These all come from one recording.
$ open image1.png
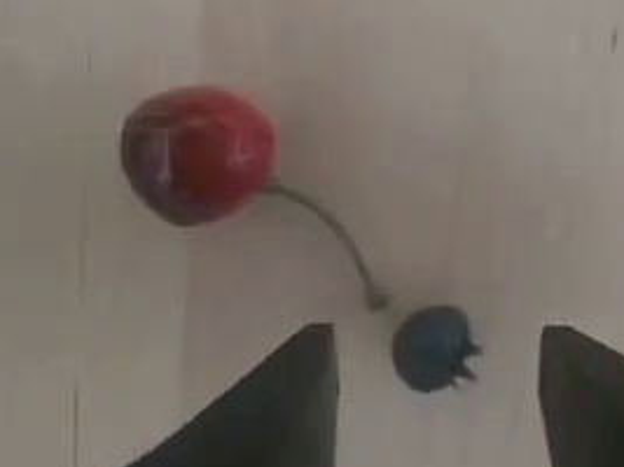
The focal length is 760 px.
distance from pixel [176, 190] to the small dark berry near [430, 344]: 5.4 centimetres
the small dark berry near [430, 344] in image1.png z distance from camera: 13.8 centimetres
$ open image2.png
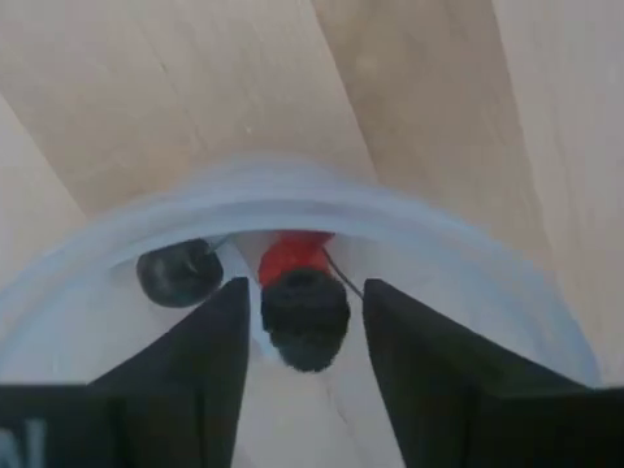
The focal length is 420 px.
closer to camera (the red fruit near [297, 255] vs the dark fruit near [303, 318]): the dark fruit
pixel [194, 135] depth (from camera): 12.8 centimetres
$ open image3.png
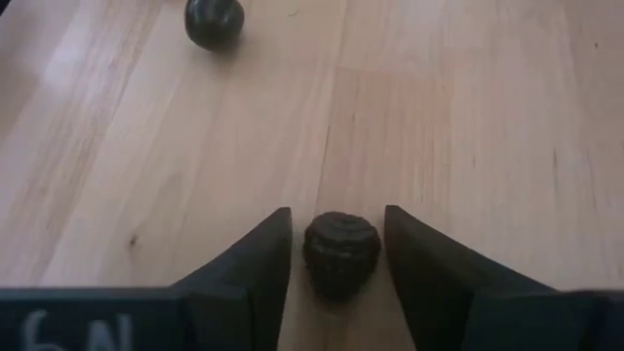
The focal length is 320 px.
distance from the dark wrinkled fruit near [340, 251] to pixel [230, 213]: 4.1 centimetres
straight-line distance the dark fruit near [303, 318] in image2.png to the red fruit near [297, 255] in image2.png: 2.7 centimetres
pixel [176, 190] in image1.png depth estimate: 11.8 centimetres
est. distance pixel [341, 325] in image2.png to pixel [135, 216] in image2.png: 7.4 centimetres
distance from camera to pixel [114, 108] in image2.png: 12.1 centimetres
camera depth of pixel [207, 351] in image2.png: 6.7 centimetres
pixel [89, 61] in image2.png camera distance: 11.6 centimetres
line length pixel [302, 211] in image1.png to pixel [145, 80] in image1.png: 3.4 centimetres
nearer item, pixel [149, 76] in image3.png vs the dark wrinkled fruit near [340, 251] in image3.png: the dark wrinkled fruit near [340, 251] in image3.png
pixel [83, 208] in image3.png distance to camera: 11.6 centimetres
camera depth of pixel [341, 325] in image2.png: 10.8 centimetres
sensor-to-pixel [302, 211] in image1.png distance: 13.5 centimetres
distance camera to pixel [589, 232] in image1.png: 13.9 centimetres
